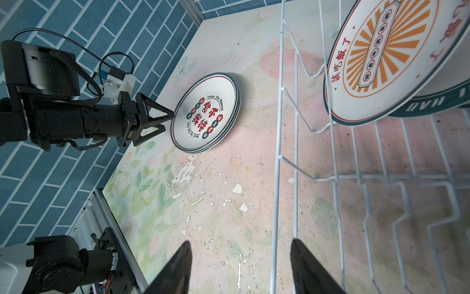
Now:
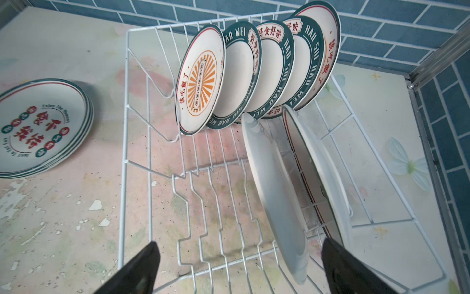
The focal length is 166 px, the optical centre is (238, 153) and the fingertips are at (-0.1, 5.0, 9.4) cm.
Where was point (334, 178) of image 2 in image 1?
out of view
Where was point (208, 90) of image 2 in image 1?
[404, 50]
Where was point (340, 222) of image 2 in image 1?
out of view
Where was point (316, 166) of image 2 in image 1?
out of view
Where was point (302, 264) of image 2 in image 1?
out of view
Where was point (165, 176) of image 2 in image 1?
[306, 175]
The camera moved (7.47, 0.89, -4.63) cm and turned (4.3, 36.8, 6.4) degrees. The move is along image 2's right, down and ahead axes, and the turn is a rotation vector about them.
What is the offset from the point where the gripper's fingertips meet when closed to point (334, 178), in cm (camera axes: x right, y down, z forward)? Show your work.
Same point in image 1: out of view, so can't triangulate
Estimated depth ~ 15.0 cm
Right of the camera ~ 8.6 cm
Down from the camera ~ 2.1 cm
From the fingertips = (right, down, depth) - fingertips = (8.6, 2.1, 15.0) - (-0.1, 5.0, 9.4) = (8.7, -2.9, 5.6) cm
Between the fingers? no
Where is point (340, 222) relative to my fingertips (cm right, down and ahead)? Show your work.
Same point in image 1: out of view, so can't triangulate
Estimated depth ~ 13.5 cm
Right of the camera ~ 8.2 cm
Down from the camera ~ 5.2 cm
From the fingertips = (right, down, depth) - fingertips = (8.2, 5.2, 13.5) - (-0.1, 5.0, 9.4) = (8.3, 0.2, 4.1) cm
Between the fingers? no
